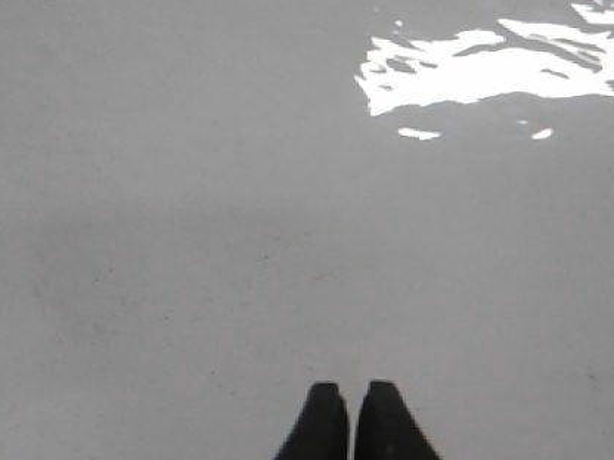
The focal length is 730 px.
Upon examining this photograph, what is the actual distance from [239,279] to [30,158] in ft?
0.190

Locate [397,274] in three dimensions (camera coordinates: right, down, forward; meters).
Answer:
(0.020, 0.010, 0.163)

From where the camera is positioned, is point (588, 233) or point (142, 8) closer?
point (588, 233)

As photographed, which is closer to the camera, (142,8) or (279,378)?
(279,378)

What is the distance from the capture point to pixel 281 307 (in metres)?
0.164

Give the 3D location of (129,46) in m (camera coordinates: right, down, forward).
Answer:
(-0.043, -0.045, 0.180)

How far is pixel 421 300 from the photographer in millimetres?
161

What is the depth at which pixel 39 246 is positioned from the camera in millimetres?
172

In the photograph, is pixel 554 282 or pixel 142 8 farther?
pixel 142 8

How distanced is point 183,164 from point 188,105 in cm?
1.5

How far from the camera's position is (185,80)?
0.177 meters

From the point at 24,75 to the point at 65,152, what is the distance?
2.2 centimetres

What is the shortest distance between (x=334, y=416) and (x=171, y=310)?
0.075 metres

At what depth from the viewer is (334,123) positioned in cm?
17.2

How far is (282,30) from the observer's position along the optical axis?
17.8 centimetres

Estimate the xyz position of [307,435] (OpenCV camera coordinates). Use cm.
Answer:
(0.0, 2.6, 9.4)

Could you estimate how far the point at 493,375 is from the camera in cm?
15.6

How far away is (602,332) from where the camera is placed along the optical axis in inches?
6.13

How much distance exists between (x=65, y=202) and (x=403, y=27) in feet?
0.295

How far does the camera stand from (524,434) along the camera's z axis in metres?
0.153

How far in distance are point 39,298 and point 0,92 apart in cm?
5.2
